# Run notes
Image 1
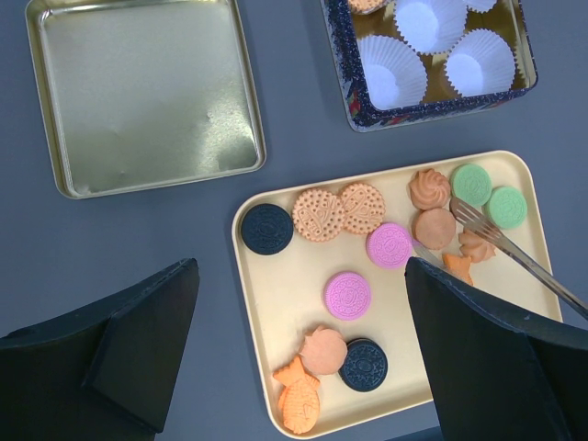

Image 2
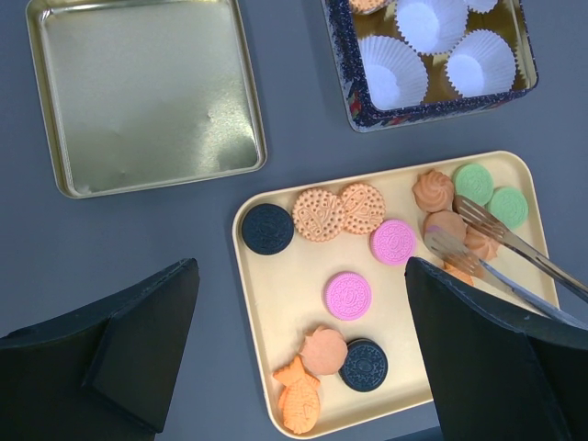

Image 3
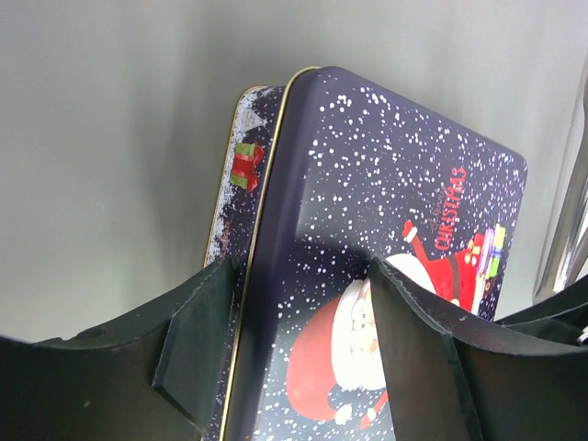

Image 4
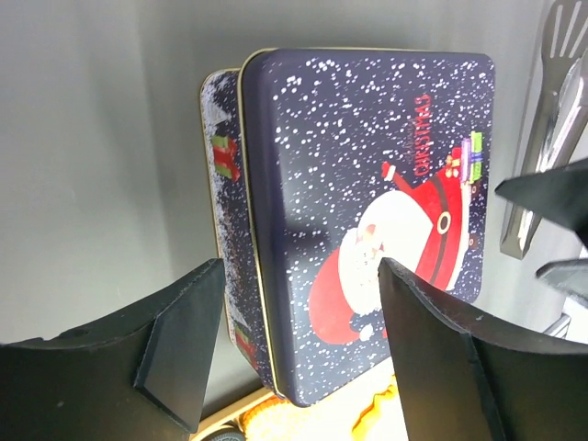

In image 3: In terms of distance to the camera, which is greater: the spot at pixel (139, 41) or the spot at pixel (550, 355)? the spot at pixel (139, 41)
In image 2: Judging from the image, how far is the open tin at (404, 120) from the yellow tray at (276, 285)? 19.3 cm
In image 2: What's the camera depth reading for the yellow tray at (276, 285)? 32.6 cm
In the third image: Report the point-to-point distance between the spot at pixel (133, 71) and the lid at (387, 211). 11.5 cm
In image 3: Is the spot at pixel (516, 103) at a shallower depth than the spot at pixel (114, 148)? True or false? false
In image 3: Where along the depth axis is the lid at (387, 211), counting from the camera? 14.5 cm
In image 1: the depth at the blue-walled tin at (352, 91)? 32.2 cm
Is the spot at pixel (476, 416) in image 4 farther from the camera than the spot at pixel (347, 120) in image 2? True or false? false
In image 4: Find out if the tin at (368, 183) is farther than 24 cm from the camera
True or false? false
